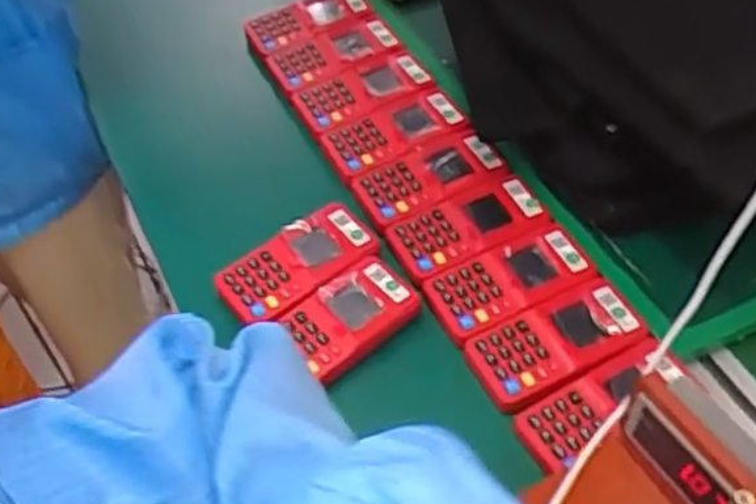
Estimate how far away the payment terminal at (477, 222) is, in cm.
66.6
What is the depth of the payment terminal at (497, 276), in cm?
64.5
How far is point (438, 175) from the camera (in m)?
0.704
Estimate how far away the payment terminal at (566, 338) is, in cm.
61.4
